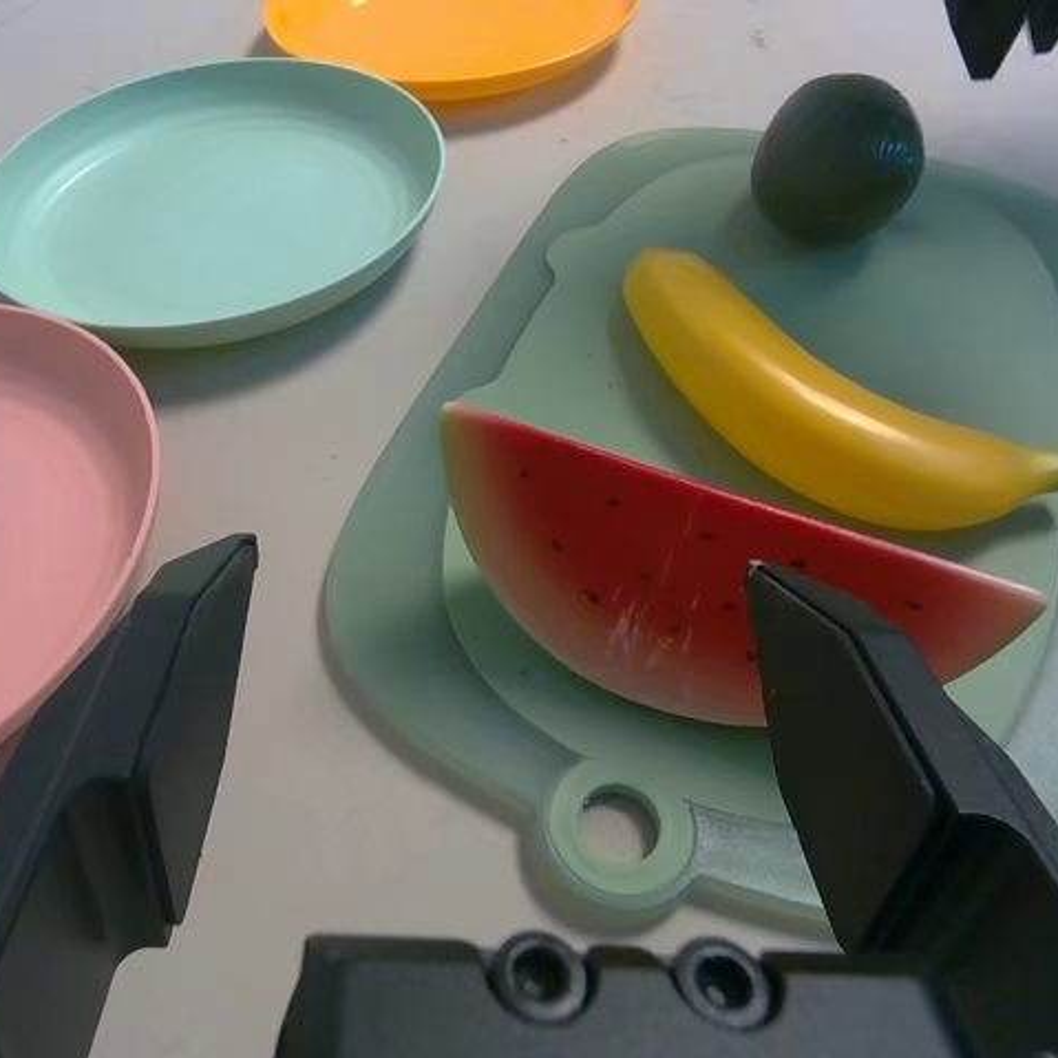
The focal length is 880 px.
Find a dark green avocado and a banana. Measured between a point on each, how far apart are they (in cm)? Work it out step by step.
Dark green avocado: at (838, 164), depth ≈ 30.5 cm
Banana: at (902, 469), depth ≈ 22.5 cm
Gap in the image plane ≈ 11.6 cm
Depth gap = 30.5 − 22.5 = 8.0 cm
Total distance = √(gap in the image plane² + depth gap²) = √(11.6² + 8.0²) = 14.1 cm
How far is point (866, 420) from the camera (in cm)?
23.2
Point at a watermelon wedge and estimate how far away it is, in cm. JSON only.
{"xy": [617, 557], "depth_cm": 18.8}
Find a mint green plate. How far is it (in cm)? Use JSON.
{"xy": [210, 204], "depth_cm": 36.5}
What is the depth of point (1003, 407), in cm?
26.8
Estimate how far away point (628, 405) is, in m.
0.278
